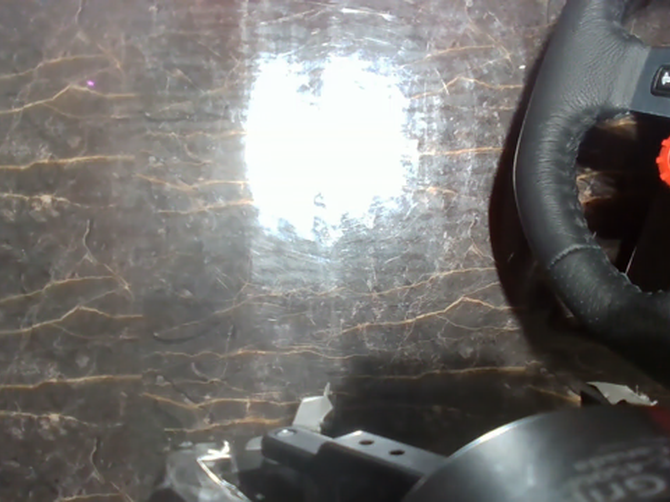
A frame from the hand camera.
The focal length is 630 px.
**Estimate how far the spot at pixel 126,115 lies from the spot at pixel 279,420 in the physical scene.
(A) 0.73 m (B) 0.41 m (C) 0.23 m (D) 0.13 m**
(C)

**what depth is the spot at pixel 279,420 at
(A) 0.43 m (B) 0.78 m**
(A)

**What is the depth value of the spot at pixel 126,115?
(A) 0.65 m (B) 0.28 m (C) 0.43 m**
(C)

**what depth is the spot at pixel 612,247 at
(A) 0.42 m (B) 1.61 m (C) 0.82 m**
(A)

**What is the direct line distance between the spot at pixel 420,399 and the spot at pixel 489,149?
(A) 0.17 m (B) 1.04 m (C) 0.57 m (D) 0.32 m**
(A)

